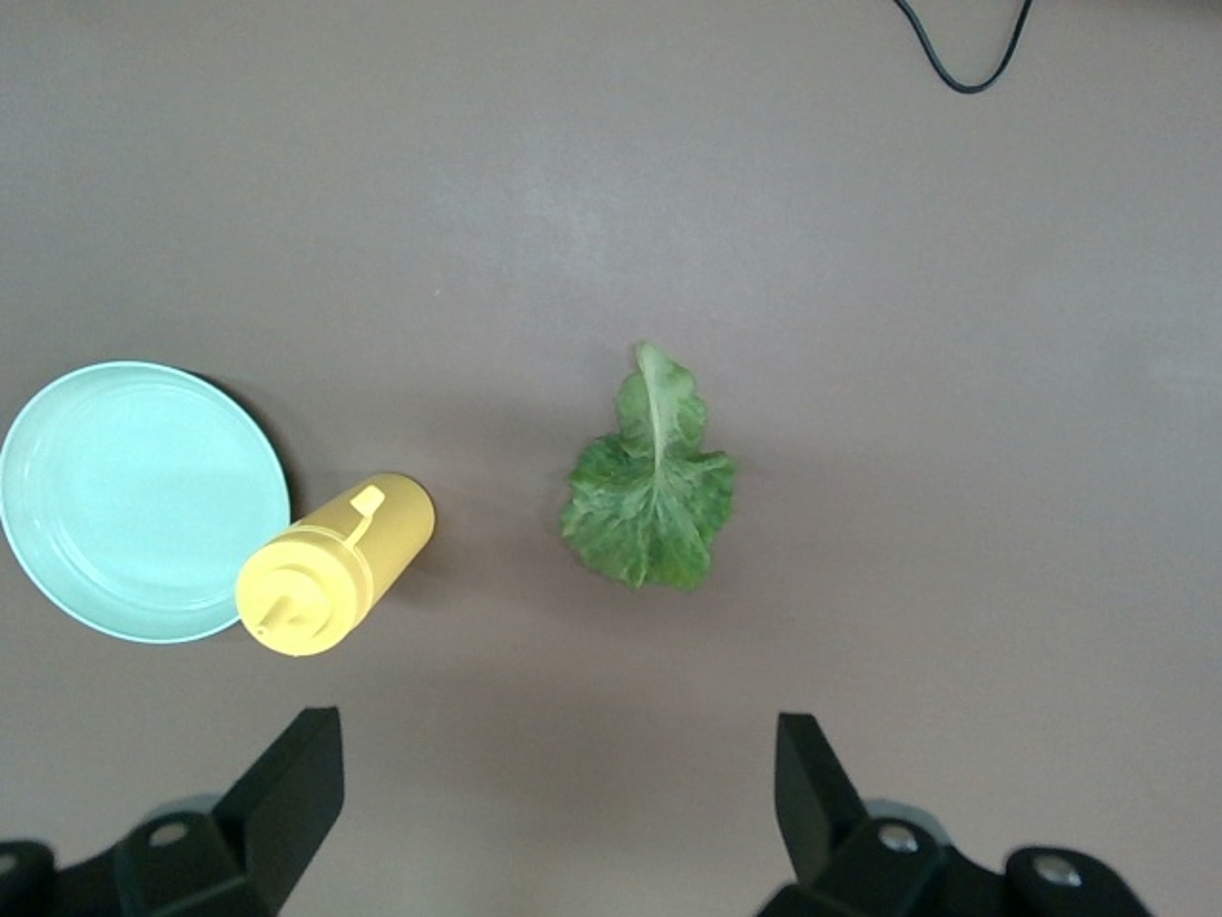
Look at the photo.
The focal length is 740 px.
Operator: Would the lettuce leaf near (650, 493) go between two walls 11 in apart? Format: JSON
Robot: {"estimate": true}
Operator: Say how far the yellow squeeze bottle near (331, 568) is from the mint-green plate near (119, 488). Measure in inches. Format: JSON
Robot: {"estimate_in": 10.2}
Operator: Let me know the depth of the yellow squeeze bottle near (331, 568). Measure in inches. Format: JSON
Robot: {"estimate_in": 14.4}
